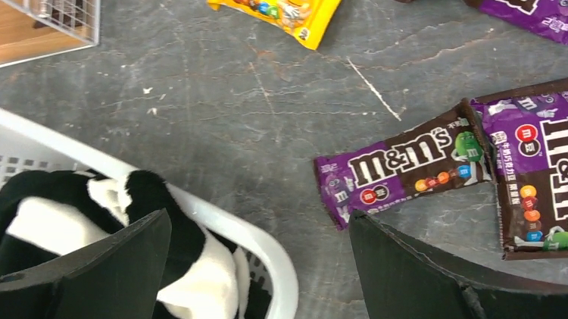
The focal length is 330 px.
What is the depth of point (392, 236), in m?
0.105
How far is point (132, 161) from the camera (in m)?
0.356
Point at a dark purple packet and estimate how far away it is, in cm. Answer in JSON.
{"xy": [529, 123], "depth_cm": 20.6}
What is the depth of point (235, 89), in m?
0.311
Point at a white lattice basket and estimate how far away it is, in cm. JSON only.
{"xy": [1, 145], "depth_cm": 31.8}
